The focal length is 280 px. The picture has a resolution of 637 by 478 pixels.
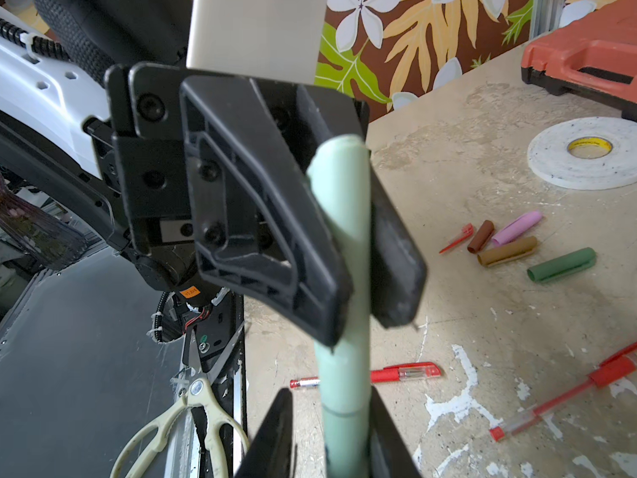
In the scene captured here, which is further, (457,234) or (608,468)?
(457,234)

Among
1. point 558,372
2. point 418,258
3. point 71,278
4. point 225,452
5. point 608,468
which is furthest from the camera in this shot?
point 71,278

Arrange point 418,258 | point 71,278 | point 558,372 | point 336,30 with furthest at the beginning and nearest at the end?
point 71,278
point 336,30
point 558,372
point 418,258

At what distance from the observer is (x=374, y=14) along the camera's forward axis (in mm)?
521

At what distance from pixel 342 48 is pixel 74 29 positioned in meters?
0.493

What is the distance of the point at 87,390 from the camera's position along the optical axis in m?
0.407

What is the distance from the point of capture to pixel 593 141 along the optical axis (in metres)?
0.342

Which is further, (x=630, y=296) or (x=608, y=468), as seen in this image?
(x=630, y=296)

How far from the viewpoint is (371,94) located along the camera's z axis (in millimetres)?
608

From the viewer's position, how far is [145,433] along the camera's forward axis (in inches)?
12.48

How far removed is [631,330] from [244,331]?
1.241 feet

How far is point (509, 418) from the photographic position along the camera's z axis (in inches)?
8.34

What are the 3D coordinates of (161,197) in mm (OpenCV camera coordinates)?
(-57, -14, 104)

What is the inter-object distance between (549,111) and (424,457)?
0.463 meters

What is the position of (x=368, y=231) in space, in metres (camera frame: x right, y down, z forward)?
(0.011, -0.002, 0.060)

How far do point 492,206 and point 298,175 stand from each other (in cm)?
35.7

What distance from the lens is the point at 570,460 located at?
7.50 inches

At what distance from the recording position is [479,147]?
1.384 feet

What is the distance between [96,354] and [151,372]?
0.140m

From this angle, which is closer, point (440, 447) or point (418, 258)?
point (418, 258)

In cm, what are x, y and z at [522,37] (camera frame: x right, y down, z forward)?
(44.1, -40.7, 60.8)

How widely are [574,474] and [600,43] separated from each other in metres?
0.485

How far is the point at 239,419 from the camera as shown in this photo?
0.298 meters
